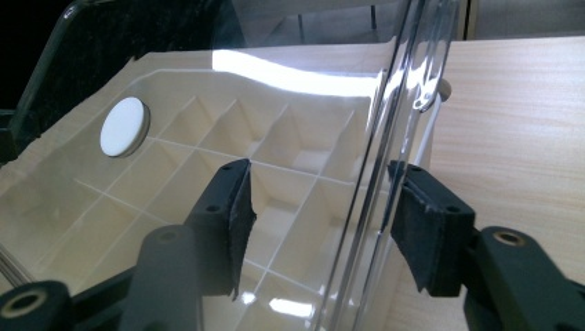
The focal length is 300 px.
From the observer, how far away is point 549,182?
193 millimetres

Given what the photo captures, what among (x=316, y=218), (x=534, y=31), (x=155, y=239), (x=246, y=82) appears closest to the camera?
(x=155, y=239)

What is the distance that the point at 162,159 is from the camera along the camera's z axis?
0.281 metres

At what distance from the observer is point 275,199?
0.241 metres

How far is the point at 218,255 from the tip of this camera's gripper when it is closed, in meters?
0.049

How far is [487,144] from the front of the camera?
22.5 centimetres

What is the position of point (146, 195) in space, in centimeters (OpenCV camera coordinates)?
(-13.1, 2.7, 27.0)

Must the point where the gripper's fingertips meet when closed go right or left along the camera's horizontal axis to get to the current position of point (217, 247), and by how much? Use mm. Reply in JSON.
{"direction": "left", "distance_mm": 27}

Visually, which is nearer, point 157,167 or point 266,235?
point 266,235

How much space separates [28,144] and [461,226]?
0.310 meters

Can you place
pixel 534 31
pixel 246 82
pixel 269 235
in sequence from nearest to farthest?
pixel 269 235 → pixel 246 82 → pixel 534 31

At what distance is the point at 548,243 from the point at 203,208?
0.649 feet

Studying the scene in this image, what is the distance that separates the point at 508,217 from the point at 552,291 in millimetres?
163

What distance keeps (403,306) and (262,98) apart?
7.33 inches

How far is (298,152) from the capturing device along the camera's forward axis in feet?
0.863

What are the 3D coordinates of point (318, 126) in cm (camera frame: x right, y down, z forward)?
(2.1, -3.2, 24.6)

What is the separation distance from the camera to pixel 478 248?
2.62 inches

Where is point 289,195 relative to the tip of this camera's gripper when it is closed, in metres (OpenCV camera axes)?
(-0.011, 0.016, 0.113)

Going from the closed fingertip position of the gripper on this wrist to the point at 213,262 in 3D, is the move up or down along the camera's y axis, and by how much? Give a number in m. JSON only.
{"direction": "down", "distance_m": 0.018}

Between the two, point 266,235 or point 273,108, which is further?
point 273,108

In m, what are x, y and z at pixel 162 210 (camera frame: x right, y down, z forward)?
(-0.097, 0.034, 0.223)

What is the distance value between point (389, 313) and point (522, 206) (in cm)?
10.9

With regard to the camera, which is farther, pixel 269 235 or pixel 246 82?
pixel 246 82

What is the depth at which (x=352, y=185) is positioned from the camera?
177 millimetres

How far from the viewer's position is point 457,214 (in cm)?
6.8

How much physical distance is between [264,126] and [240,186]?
19.5 cm

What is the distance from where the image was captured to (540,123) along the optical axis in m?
0.224
